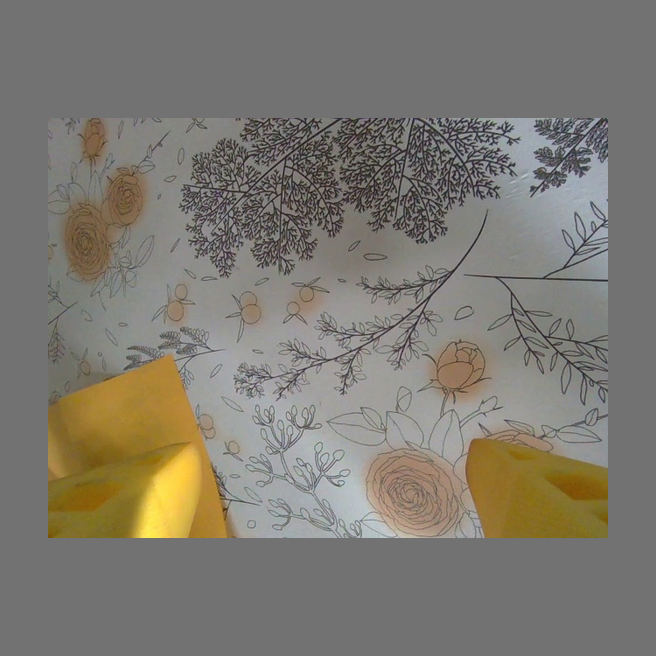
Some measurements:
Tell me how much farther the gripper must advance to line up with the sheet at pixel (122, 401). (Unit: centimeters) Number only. 9.6
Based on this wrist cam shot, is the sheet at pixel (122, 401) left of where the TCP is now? Yes.
